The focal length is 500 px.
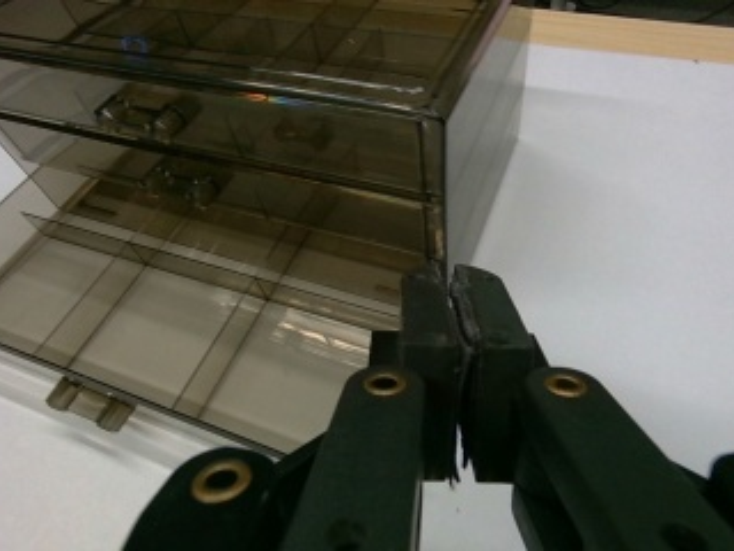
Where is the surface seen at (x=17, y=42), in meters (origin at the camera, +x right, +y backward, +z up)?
(-0.134, -0.202, 0.090)

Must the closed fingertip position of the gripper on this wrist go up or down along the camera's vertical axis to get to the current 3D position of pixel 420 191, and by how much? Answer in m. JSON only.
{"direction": "up", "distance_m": 0.034}

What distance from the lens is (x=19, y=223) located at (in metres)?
0.276

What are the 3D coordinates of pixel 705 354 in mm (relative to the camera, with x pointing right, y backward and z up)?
(135, -188, -32)

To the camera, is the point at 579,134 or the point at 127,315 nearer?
the point at 127,315

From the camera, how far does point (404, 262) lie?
0.236 metres

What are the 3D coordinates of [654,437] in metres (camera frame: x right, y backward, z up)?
(0.105, -0.173, -0.059)

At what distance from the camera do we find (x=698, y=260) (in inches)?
8.48

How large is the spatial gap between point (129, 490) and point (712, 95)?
1.190ft

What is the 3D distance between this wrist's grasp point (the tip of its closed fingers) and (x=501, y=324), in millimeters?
42

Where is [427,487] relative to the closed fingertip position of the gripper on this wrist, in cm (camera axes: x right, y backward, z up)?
(0.4, -6.3, -6.9)

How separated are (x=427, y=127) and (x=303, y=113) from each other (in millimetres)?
42

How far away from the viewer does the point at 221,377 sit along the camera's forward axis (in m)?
0.216

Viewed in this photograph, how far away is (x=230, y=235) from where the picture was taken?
0.264 meters

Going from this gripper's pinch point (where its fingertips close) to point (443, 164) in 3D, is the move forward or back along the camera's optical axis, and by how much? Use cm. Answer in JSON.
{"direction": "forward", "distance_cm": 3.7}

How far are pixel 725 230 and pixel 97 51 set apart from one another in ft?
0.907

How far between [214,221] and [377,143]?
145 millimetres

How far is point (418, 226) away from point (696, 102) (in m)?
0.224

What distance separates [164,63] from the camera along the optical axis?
177 mm

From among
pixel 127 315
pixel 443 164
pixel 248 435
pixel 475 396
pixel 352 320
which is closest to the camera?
pixel 475 396

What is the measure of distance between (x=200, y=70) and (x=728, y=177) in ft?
0.829

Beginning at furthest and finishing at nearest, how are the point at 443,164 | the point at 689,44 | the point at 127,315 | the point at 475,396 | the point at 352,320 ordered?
1. the point at 689,44
2. the point at 127,315
3. the point at 352,320
4. the point at 443,164
5. the point at 475,396

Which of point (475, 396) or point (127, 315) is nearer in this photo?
point (475, 396)

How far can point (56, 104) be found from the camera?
0.213 meters

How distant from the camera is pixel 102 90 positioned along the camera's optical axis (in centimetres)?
19.4

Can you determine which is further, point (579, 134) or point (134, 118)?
point (579, 134)

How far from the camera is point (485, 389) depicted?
66 mm
